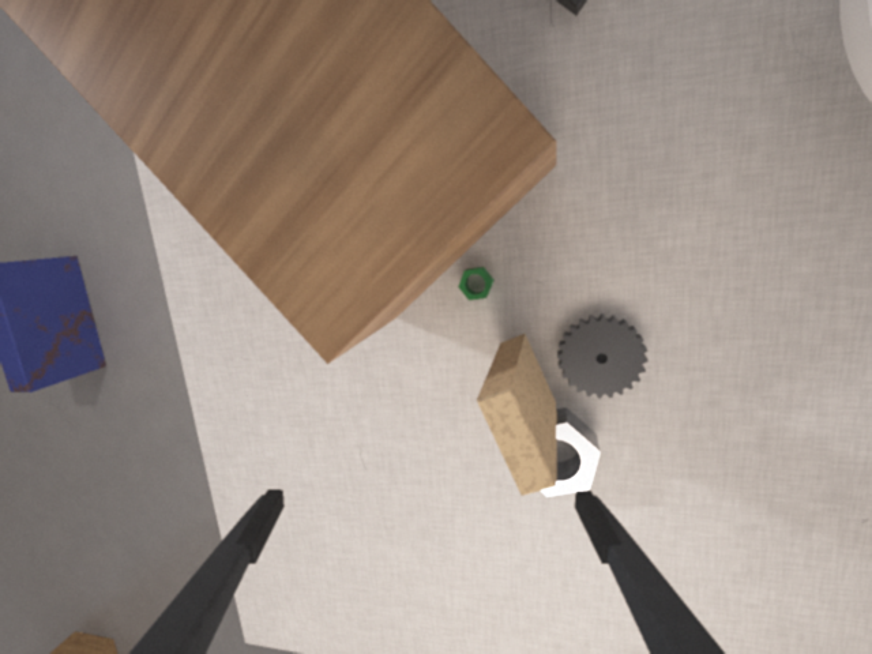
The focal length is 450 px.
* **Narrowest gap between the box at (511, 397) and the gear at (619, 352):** 10 mm
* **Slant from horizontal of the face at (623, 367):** 0°
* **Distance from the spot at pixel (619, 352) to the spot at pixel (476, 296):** 77 mm
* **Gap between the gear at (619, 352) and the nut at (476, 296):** 44 mm
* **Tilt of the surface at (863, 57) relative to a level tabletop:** 81°
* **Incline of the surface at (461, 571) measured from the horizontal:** 0°
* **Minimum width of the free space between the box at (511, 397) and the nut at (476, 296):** 27 mm
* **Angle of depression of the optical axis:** 70°
